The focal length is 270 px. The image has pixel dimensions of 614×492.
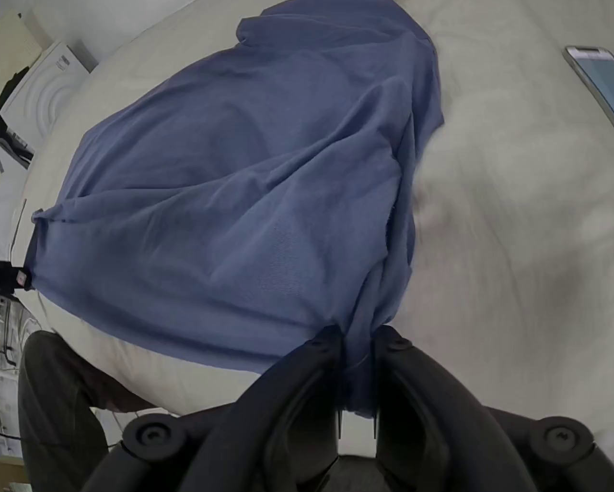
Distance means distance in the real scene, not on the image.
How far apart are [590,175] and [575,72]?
124mm

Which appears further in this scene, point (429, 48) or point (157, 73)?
point (157, 73)

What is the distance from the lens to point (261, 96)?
0.768ft

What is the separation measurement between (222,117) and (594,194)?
1.037 ft

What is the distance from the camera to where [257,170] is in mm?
200

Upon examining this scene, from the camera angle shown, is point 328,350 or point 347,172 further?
point 347,172

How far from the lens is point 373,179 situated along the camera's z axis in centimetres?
15.2

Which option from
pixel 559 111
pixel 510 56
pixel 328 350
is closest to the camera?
pixel 328 350

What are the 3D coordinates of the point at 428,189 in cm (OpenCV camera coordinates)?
(7.3, -3.4, 15.2)

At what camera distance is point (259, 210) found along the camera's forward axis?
0.600 feet

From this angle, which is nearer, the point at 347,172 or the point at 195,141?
the point at 347,172

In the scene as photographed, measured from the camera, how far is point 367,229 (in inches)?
5.55

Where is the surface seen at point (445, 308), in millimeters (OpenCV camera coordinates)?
(70, 34, 128)

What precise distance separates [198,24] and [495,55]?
608 mm

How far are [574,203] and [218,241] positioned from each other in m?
0.243

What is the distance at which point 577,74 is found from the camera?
4.82 inches

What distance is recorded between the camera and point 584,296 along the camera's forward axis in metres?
0.094

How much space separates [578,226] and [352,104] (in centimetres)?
18.3

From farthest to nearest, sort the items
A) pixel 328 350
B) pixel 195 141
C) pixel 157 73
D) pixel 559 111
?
pixel 157 73 > pixel 195 141 > pixel 559 111 > pixel 328 350

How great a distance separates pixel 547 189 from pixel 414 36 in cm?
19.0

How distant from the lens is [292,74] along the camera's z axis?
228 mm

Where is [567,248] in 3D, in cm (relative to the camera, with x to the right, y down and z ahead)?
(14.4, 0.7, 10.4)

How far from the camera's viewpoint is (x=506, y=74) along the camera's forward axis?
0.152 metres
